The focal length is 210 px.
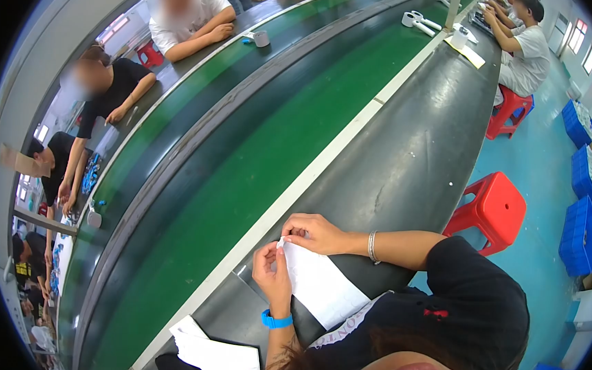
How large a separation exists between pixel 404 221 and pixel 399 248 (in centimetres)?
8.7

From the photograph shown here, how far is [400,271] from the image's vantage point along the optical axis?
37.2 centimetres

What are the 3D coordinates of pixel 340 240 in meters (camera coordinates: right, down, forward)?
(0.079, 0.099, 0.363)

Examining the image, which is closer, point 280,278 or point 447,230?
point 280,278

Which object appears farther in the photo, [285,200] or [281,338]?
[285,200]

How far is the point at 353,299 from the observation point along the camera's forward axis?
0.361 metres

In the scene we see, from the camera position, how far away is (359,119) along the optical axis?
1.601ft

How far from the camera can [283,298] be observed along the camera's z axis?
0.340 m

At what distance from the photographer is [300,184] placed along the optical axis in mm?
454

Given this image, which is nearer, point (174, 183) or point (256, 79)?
point (174, 183)

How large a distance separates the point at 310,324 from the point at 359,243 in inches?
7.75

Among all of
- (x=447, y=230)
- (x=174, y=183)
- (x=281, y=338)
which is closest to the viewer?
(x=281, y=338)

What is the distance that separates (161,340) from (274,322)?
383 mm

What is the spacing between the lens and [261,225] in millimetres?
436

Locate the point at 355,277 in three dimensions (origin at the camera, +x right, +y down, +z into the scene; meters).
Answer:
(0.115, 0.185, 0.379)

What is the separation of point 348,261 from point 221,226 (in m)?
0.287

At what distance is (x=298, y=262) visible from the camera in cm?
40.8

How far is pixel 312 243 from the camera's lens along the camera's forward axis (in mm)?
366

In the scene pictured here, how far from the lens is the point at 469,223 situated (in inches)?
27.64

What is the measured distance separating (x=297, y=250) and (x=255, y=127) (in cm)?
33.6

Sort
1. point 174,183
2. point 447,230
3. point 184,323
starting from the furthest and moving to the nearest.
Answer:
1. point 447,230
2. point 174,183
3. point 184,323

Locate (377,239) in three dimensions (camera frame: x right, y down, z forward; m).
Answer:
(0.150, 0.101, 0.360)

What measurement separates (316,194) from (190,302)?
15.58 inches
